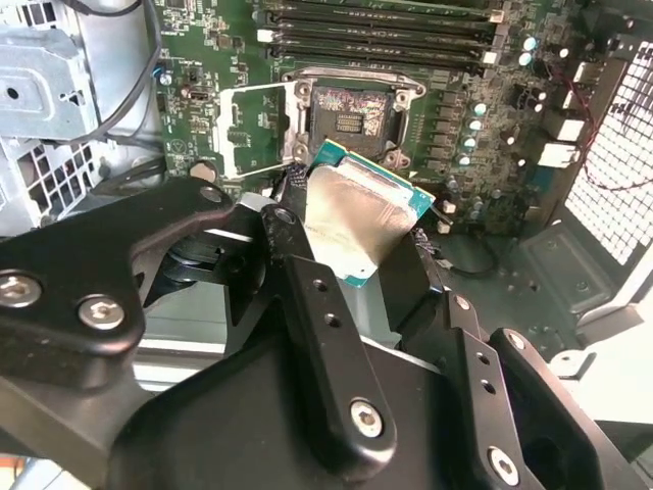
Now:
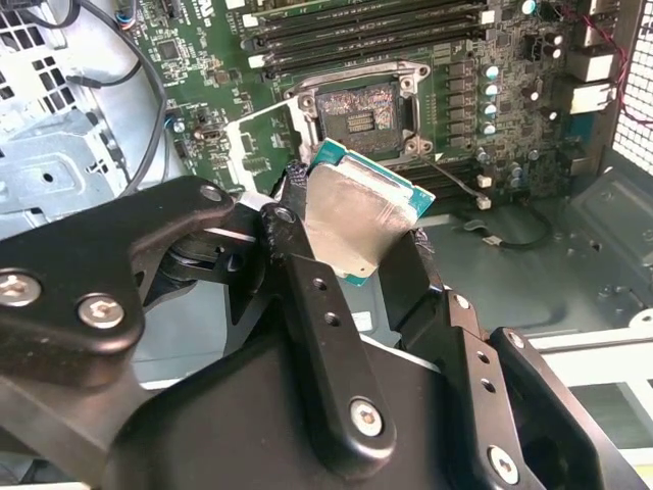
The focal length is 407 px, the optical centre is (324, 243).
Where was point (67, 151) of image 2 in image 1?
[44, 71]
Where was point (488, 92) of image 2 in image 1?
[471, 126]
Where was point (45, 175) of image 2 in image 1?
[9, 89]
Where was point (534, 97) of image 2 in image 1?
[509, 141]
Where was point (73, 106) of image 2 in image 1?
[53, 25]
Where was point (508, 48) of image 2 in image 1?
[498, 91]
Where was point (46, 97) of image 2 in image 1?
[25, 6]
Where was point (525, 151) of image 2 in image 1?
[490, 189]
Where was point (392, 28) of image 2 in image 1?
[401, 41]
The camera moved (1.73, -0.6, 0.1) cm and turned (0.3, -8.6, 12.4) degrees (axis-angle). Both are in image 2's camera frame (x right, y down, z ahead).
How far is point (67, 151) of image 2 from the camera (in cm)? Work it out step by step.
In image 1: (44, 71)
Lens distortion: small
Without the rotation = (44, 71) rotated by (-0.3, 8.6, -12.4) degrees = (100, 141)
Shift in x = 100 − 67 = 33 px
Pixels from centre = 100 − 324 = -224 px
Depth = (focal length × move right − pixels from centre × move ahead) ÷ shift = (407 × 1.73 − (-224) × 0.1) ÷ 33 = (704.11 − (-22.4)) ÷ 33 = 726.51 ÷ 33 = 22.0 cm
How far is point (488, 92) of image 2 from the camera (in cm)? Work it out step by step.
In image 1: (471, 126)
Lens distortion: small
Without the rotation = (471, 126) rotated by (-0.3, 8.6, -12.4) degrees = (513, 83)
Shift in x = 513 − 488 = 25 px
Pixels from centre = 513 − 324 = 189 px
Depth = (focal length × move right − pixels from centre × move ahead) ÷ shift = (407 × 1.73 − 189 × 0.1) ÷ 25 = (704.11 − 18.9) ÷ 25 = 685.21 ÷ 25 = 27.4 cm
